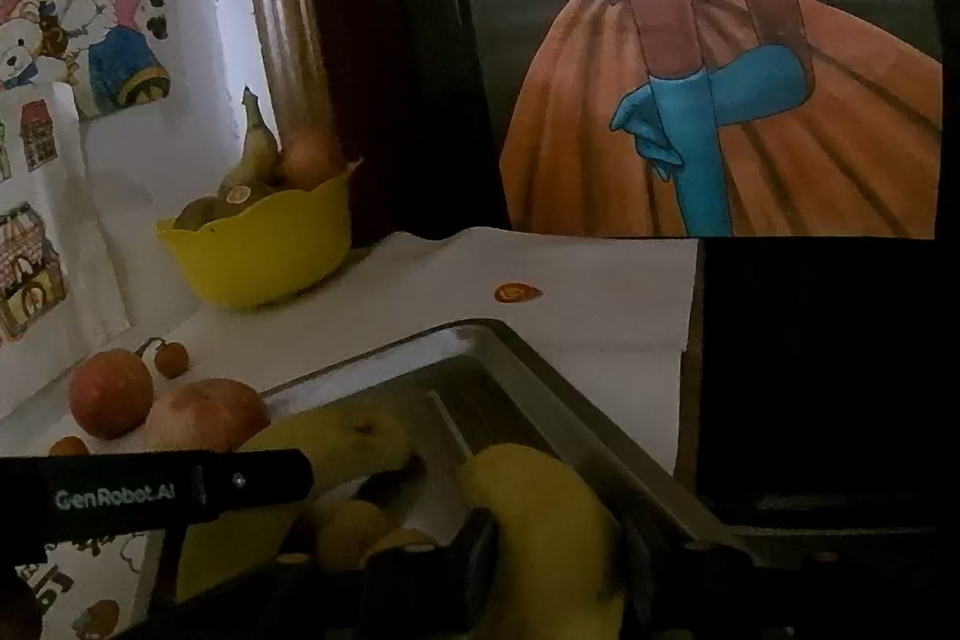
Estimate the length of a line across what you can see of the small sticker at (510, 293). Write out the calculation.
Real span ≈ 3.6 cm
Edge pixels: (494, 293), (542, 293)
Span in the image = 542 − 494 = 48 px
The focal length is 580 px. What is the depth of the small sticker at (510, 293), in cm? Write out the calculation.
Distance from the camera = focal length × real span ÷ span in the image = 580 × 3.6 ÷ 48 = 43.5 cm
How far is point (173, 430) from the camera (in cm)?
20.6
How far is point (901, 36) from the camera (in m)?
0.519
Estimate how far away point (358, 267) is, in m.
0.527
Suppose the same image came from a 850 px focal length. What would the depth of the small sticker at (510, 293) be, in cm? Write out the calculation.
Distance from the camera = focal length × real span ÷ span in the image = 850 × 3.6 ÷ 48 = 63.8 cm
